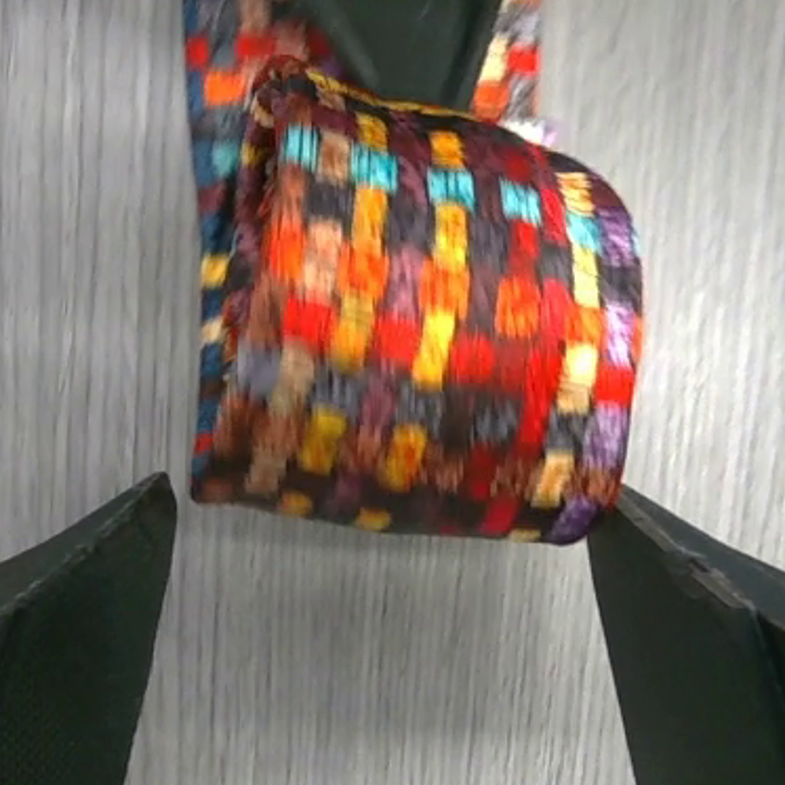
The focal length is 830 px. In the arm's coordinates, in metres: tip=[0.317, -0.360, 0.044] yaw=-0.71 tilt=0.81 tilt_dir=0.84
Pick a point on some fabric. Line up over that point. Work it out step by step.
Fabric: at (428, 329)
Where the gripper would land: (389, 497)
Gap right in the picture ≈ 0.005 m
Gap up in the picture ≈ 0.029 m
Picture right, in the arm's axes = (cos(yaw), sin(yaw)) = (cos(-0.71), sin(-0.71)) = (0.758, -0.652)
Picture up, in the arm's axes = (-sin(yaw), cos(yaw)) = (0.652, 0.758)
Move = gap right × picture right + gap up × picture up = 0.005 × (0.758, -0.652) + 0.029 × (0.652, 0.758) = (0.023, 0.019) m
Target = tip + move = (0.317, -0.360) + (0.023, 0.019) = (0.340, -0.341) m
Length of the move = √(0.023² + 0.019²) = 0.030 m
Lined up before moving (within 0.02 m)? 0.030 ≥ 0.02, so no
